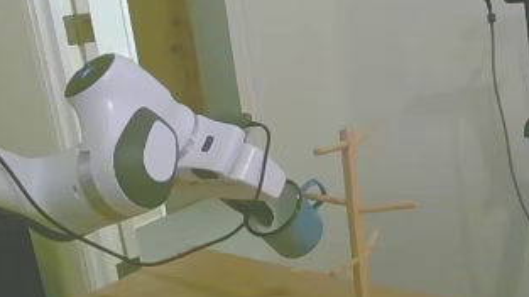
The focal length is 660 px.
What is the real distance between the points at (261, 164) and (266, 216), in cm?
15.6
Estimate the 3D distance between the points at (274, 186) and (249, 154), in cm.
5.2
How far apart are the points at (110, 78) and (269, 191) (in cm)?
22.8
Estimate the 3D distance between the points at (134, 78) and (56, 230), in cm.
18.7
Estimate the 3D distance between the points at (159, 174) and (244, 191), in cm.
15.8
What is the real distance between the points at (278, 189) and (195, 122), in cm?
12.9
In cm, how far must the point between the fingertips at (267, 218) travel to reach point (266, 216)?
1.8
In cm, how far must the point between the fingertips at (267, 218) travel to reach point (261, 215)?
3.2
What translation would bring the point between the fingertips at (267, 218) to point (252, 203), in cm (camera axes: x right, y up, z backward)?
-1.9, 2.4, 5.1
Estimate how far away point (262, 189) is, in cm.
79.0
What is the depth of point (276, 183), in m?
0.804
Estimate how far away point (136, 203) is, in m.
0.674
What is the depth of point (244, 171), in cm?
77.4
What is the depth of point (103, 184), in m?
0.665
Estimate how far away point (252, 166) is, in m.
0.780
